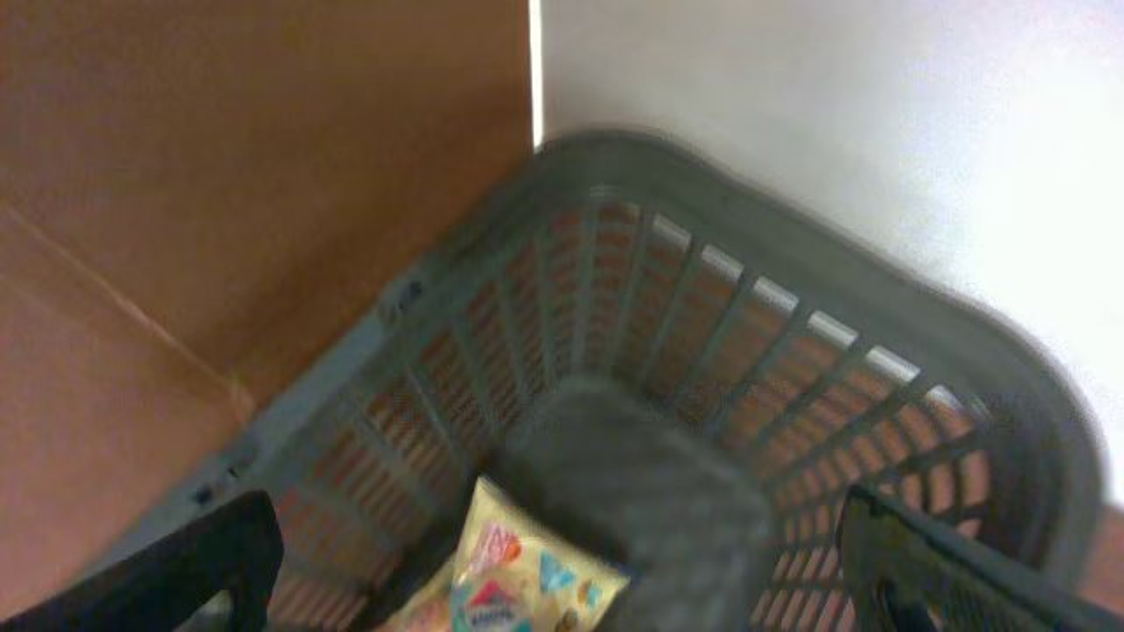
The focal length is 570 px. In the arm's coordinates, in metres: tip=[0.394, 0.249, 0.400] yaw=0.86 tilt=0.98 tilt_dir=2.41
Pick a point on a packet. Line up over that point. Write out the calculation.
Packet: at (533, 585)
Where the gripper would land: (542, 612)
Offset right in the picture: about -0.008 m
Offset up in the picture: about 0.017 m
Picture right, in the arm's axes = (cos(yaw), sin(yaw)) = (cos(0.86), sin(0.86)) = (0.652, 0.758)
Picture up, in the arm's axes = (-sin(yaw), cos(yaw)) = (-0.758, 0.652)
Move = offset right * picture right + offset up * picture up = -0.008 * (0.652, 0.758) + 0.017 * (-0.758, 0.652) = (-0.018, 0.005) m
Target = tip + move = (0.394, 0.249) + (-0.018, 0.005) = (0.376, 0.254) m
Length of the move = sqrt((-0.018)^2 + 0.005^2) = 0.019 m
Lined up to begin with (within 0.02 m)? 0.019 < 0.02, so yes
